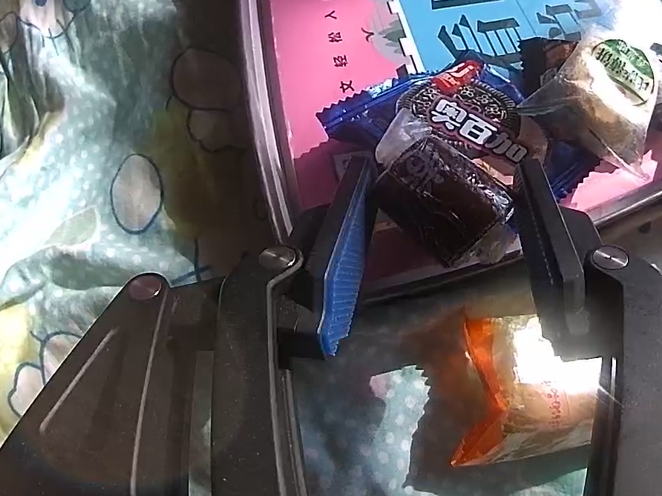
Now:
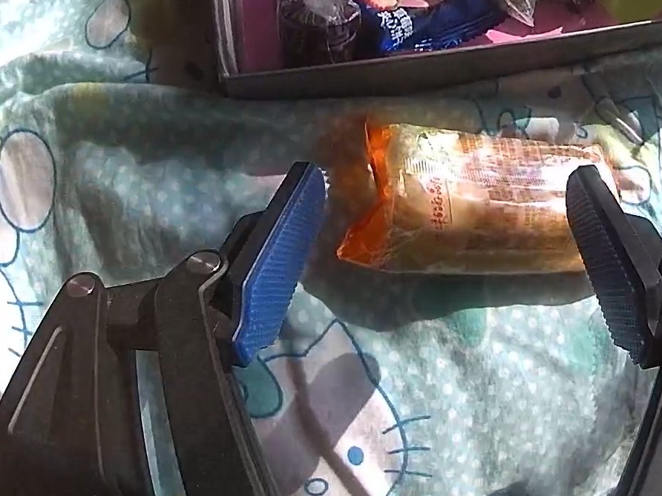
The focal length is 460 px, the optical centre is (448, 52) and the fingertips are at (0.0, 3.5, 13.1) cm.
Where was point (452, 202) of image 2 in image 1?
[569, 402]
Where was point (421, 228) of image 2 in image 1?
[538, 430]
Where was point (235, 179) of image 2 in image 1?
[324, 390]
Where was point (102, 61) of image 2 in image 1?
[141, 260]
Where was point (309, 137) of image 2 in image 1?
[401, 335]
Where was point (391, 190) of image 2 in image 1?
[505, 401]
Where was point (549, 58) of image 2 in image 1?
[648, 205]
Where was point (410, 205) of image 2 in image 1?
[527, 415]
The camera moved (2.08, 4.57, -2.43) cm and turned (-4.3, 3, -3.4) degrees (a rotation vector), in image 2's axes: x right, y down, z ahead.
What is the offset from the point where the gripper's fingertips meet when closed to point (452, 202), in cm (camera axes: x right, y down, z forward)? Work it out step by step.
In image 1: (569, 402)
Lens distortion: too large to triangulate
Estimated depth ≈ 12.8 cm
Right of the camera = (x − centre x) × depth / focal length = (452 − 448) × 12.8 / 460 = 0.1 cm
Down from the camera = (y − centre y) × depth / focal length = (202 − 52) × 12.8 / 460 = 4.2 cm
From the fingertips = (right, down, depth) − fingertips = (0.1, 4.2, 12.8) − (0.0, 3.5, 13.1) = (0.1, 0.7, -0.3) cm
Would closing now pinch that exact spot? yes
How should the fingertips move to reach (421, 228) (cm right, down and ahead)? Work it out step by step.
In image 1: (538, 430)
Lens distortion: too large to triangulate
Estimated depth ≈ 12.3 cm
Right of the camera ≈ -0.8 cm
Down from the camera ≈ 5.0 cm
From the fingertips = (right, down, depth) − fingertips = (-0.8, 5.0, 12.3) − (0.0, 3.5, 13.1) = (-0.8, 1.5, -0.8) cm
Would closing now pinch that exact spot? maybe
